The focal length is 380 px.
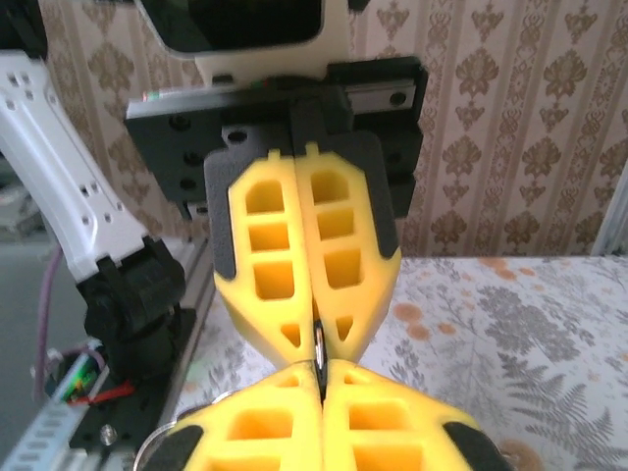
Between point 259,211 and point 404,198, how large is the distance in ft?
0.243

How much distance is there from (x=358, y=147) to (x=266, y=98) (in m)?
0.033

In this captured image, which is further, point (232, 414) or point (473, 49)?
point (473, 49)

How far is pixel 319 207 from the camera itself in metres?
0.107

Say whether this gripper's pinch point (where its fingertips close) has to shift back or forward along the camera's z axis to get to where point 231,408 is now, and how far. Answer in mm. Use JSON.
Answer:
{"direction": "back", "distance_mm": 25}

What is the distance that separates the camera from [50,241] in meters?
0.691

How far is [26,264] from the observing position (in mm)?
621

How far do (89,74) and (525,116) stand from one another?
0.696m

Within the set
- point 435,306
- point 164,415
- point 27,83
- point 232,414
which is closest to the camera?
point 232,414

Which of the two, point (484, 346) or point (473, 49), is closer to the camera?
point (484, 346)

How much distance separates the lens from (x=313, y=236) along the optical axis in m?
0.104

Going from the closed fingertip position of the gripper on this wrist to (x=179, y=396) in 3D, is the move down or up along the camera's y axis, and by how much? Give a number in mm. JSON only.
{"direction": "down", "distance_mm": 133}

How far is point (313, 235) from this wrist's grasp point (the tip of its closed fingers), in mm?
37

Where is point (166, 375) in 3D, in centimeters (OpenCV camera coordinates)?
(-16.1, 14.9, 40.6)

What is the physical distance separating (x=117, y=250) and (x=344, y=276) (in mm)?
302

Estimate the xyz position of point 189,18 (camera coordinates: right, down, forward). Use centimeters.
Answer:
(-3.4, -5.7, 10.1)

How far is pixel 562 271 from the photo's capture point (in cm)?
62.1

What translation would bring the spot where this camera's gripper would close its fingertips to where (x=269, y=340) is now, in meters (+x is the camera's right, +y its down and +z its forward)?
(-0.013, -0.009, 0.003)

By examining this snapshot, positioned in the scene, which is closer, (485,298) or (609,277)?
(485,298)

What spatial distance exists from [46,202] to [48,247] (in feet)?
1.361

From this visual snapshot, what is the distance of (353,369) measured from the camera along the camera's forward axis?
0.273 ft

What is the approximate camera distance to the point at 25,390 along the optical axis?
1.315 ft

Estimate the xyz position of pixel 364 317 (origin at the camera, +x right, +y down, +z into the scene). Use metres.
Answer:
(0.012, 0.021, 0.099)

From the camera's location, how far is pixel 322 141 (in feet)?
0.372

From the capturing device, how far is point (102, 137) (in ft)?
2.036

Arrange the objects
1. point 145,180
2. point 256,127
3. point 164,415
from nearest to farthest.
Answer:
point 256,127 < point 164,415 < point 145,180

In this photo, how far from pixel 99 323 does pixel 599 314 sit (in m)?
0.613
